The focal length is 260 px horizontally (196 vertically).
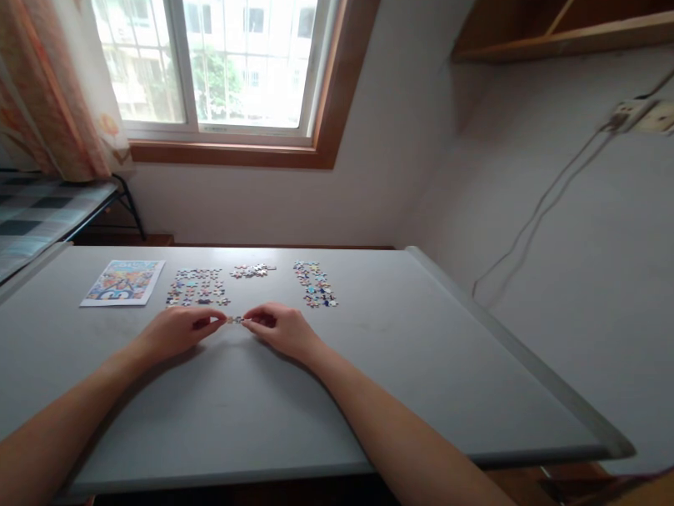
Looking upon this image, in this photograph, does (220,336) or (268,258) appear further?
(268,258)

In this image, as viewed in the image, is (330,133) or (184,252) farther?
(330,133)

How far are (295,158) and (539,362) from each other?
1179 mm

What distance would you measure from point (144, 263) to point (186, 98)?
0.983m

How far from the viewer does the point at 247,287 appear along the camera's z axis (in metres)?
0.466

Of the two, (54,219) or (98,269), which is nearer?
(98,269)

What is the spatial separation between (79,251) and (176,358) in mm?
410

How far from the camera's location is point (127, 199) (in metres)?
0.999

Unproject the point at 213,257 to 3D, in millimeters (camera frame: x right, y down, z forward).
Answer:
(-265, 11, 527)

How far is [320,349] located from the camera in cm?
32.3

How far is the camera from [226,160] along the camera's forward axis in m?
1.130

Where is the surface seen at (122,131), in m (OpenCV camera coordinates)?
(-0.817, -0.627, 0.877)

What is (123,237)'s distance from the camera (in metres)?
1.070

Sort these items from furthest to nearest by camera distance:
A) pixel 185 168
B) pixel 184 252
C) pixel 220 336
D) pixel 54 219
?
pixel 185 168 → pixel 54 219 → pixel 184 252 → pixel 220 336

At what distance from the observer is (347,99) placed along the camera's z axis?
107.5 centimetres

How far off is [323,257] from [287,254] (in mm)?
82

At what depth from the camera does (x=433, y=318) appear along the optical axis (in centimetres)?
50.2

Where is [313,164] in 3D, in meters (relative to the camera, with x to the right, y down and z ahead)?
(-0.114, -0.539, 1.248)

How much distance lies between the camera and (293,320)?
0.341 meters

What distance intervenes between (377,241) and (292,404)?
1.392m

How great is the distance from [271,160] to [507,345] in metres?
1.169

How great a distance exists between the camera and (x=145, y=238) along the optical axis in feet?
3.932

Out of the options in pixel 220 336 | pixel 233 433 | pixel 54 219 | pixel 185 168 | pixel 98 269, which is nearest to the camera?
pixel 233 433
